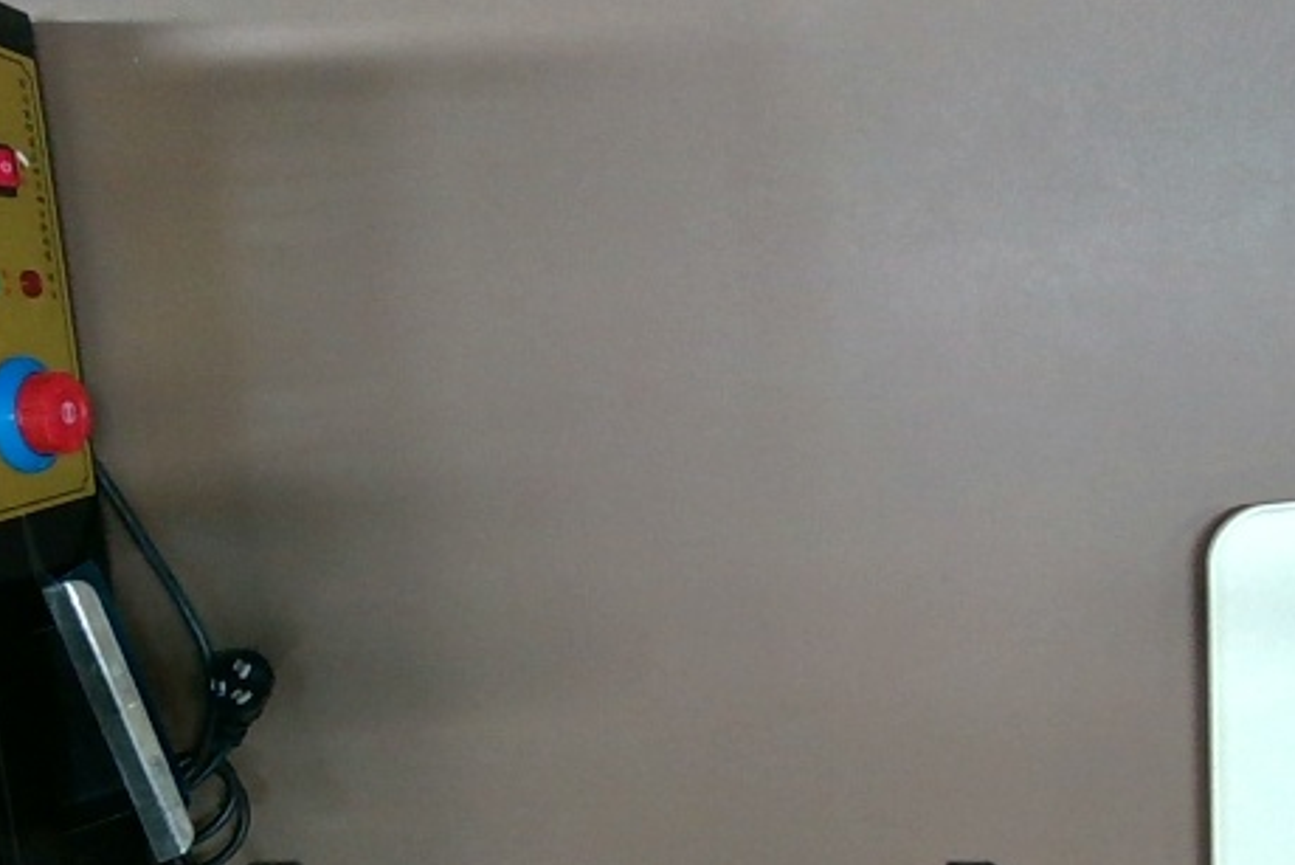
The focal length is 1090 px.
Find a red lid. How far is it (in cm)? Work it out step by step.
Position in the image: (52, 415)
Edges: (54, 373), (54, 455)
Span in the image = 455 - 373 = 82 px
Physical span ≈ 3.6 cm
Depth = focal length × physical span / span in the image = 1090 × 3.6 / 82 = 47.9 cm
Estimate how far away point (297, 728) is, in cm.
59.4
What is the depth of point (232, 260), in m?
0.552
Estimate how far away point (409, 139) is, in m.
0.550
